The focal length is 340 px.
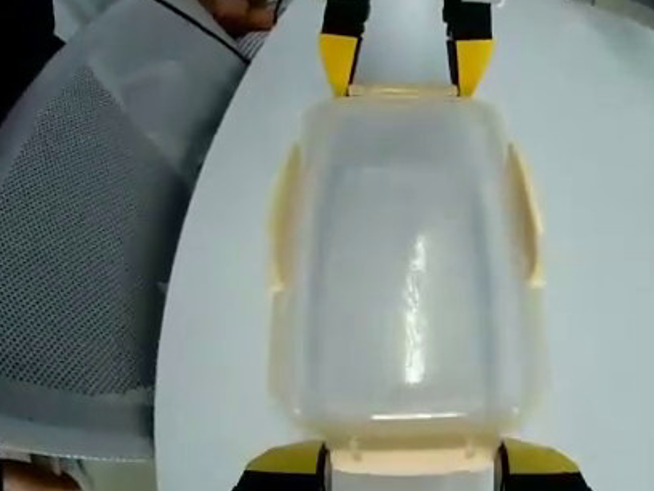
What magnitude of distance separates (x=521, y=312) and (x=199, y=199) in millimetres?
254

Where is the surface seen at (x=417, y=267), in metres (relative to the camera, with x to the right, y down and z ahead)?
(0.052, 0.012, 0.191)

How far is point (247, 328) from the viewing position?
8.29 inches

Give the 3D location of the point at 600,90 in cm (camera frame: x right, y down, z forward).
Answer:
(28.4, -19.1, 25.9)

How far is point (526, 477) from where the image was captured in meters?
0.061

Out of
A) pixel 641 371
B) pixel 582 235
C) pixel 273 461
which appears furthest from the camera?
pixel 582 235

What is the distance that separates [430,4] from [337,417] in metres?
0.503

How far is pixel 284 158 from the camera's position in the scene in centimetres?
26.9

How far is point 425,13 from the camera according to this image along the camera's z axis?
36.3 centimetres

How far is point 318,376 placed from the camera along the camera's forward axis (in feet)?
0.572

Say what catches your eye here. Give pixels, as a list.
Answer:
- grey mesh office chair [48, 257]

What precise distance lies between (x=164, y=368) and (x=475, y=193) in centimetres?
24.5

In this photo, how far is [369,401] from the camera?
0.162 meters

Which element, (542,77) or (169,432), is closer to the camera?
(169,432)

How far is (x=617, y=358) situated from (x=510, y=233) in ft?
0.369

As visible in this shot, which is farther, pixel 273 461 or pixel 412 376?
pixel 412 376

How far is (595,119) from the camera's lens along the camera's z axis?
9.41 inches

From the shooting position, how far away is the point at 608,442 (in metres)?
0.127
